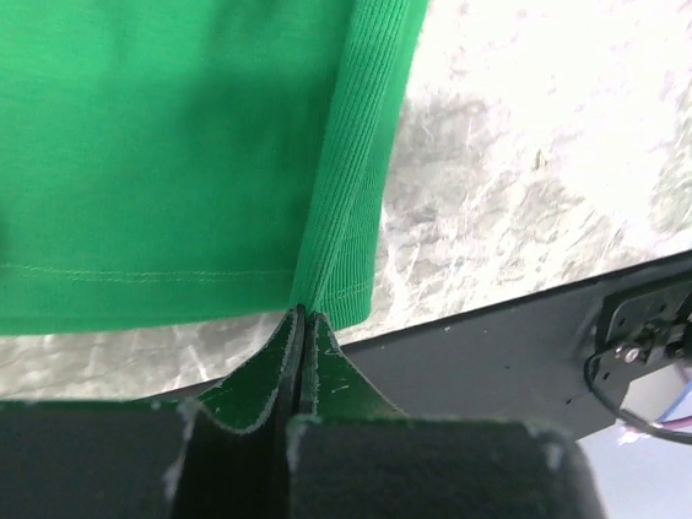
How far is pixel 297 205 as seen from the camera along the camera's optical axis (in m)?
0.173

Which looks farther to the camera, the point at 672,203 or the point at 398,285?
the point at 672,203

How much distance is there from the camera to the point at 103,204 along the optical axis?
14.4 centimetres

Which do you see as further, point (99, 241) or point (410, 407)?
point (410, 407)

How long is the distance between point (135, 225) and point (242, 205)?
0.116 feet

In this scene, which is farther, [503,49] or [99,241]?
[503,49]

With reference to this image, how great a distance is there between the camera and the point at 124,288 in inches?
6.15

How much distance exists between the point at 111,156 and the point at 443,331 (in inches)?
6.54

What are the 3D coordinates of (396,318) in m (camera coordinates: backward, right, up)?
(-0.221, 0.023, -0.027)

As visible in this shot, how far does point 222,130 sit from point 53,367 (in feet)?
0.319

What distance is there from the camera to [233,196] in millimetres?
162

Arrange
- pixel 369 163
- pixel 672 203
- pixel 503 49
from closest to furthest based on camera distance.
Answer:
pixel 369 163 < pixel 503 49 < pixel 672 203

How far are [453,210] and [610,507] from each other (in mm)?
351

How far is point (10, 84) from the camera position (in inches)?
4.88

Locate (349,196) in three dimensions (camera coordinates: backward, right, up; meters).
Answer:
(-0.156, 0.001, 0.020)

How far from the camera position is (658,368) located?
339mm

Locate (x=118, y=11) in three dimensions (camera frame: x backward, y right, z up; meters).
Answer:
(-0.129, -0.062, 0.068)

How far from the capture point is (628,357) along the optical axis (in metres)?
0.306

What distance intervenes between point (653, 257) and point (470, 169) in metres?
0.171

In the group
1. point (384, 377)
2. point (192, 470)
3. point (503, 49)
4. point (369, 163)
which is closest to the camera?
point (192, 470)

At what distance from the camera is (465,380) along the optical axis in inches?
10.16

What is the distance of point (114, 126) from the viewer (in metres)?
0.138

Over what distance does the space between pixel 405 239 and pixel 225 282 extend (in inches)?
3.10
